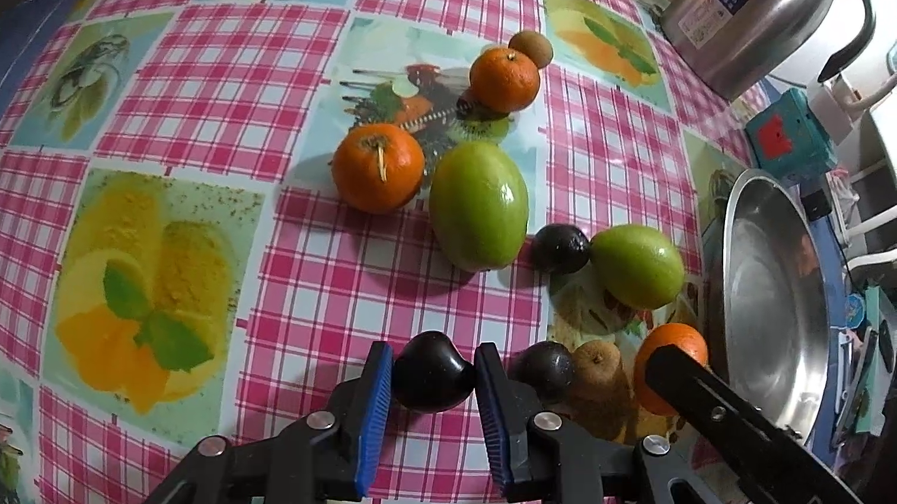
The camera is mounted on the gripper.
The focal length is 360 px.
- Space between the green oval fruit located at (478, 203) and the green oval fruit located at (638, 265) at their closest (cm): 4.0 cm
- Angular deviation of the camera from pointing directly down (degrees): 21°
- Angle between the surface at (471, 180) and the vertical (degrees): 71°
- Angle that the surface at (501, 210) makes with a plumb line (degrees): 74°
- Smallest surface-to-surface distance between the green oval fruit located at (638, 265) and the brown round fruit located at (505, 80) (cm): 7.1 cm
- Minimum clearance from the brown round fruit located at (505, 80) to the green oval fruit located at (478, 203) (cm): 4.2 cm
